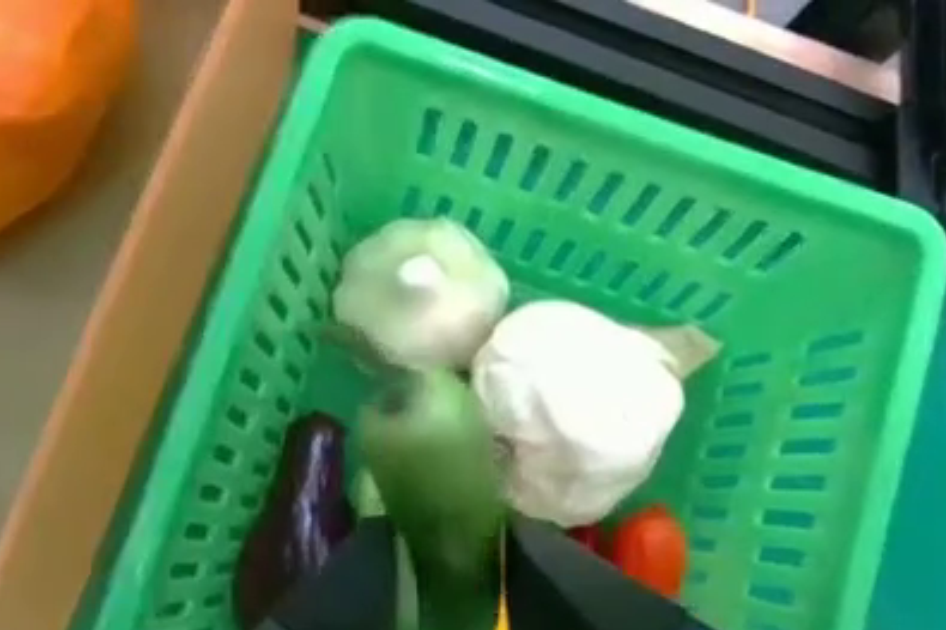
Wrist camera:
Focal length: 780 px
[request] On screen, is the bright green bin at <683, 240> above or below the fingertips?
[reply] above
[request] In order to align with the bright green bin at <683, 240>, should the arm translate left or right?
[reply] right
